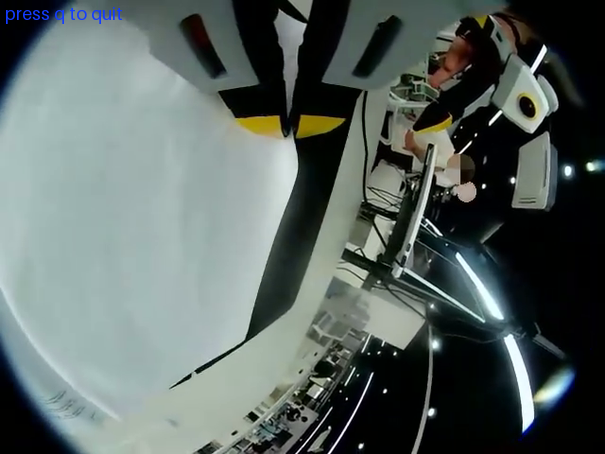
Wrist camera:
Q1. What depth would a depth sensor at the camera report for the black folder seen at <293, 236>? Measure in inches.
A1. 7.6 inches or so.

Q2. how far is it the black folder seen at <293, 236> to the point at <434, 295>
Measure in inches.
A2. ~12.4 inches

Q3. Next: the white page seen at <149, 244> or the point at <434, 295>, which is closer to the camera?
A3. The white page seen at <149, 244>, I think.

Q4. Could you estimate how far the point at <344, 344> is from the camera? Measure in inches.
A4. Around 153.4 inches.

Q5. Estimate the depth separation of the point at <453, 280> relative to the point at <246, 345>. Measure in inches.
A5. The point at <453, 280> is 5.6 inches farther back.

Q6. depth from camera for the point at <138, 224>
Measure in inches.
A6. Close to 2.5 inches.

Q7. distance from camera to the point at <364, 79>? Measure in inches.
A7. It's 2.0 inches away.

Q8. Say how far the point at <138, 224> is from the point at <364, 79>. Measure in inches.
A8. My estimate is 3.9 inches.

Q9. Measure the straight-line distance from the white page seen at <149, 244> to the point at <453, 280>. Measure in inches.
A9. ~21.3 inches

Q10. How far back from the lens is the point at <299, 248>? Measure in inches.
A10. I'd estimate 8.6 inches.

